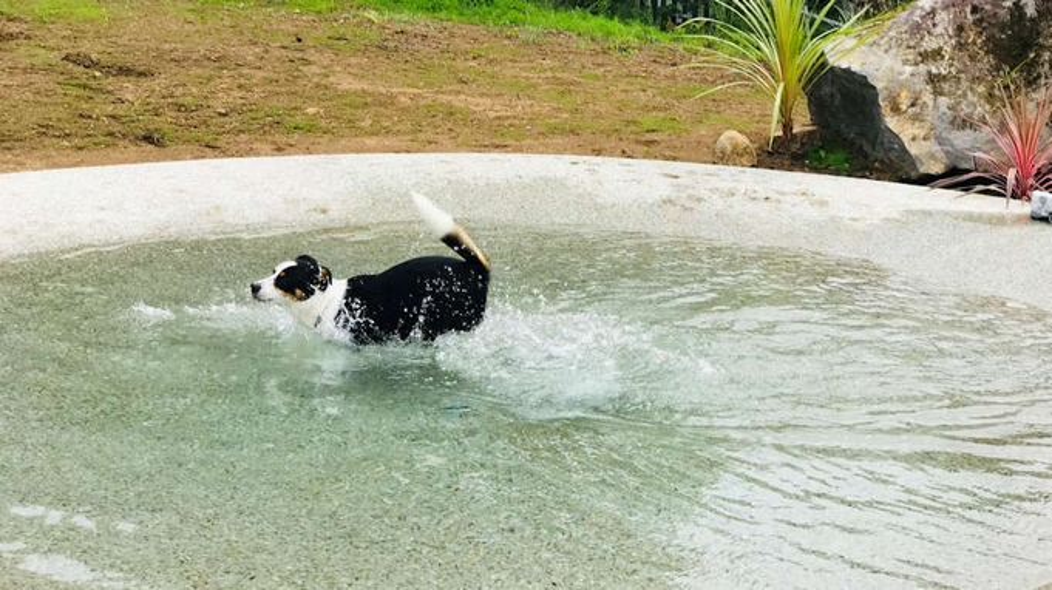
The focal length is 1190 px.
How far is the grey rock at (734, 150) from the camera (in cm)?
820.3
